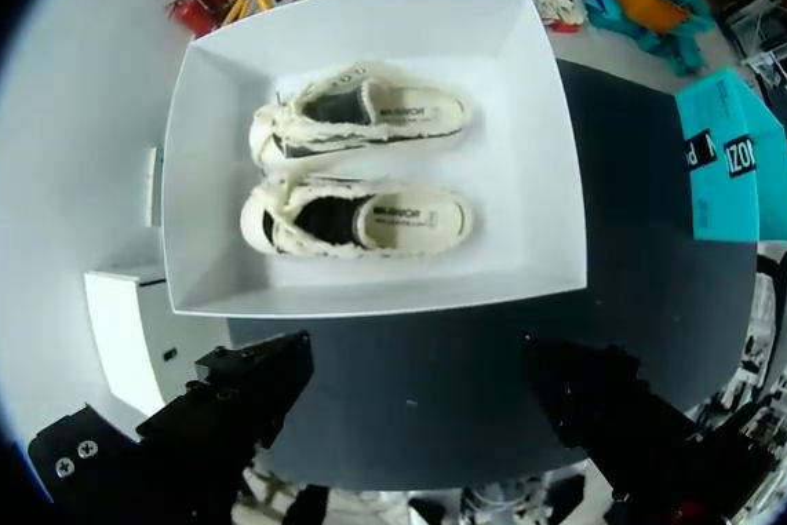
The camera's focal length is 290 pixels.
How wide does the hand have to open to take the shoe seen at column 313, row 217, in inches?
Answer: The breadth of the shoe seen at column 313, row 217 is about 2.7 inches.
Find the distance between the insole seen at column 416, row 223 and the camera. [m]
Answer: From where the picture was taken, the insole seen at column 416, row 223 is about 0.314 meters away.
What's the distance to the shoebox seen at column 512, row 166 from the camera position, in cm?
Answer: The estimated depth of the shoebox seen at column 512, row 166 from the camera is 34.2 centimeters.
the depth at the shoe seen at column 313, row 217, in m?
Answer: In camera coordinates, the shoe seen at column 313, row 217 has a depth of 0.278 meters.
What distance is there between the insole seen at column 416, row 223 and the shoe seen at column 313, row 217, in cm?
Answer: The insole seen at column 416, row 223 and the shoe seen at column 313, row 217 sit about 11.0 centimeters from each other.
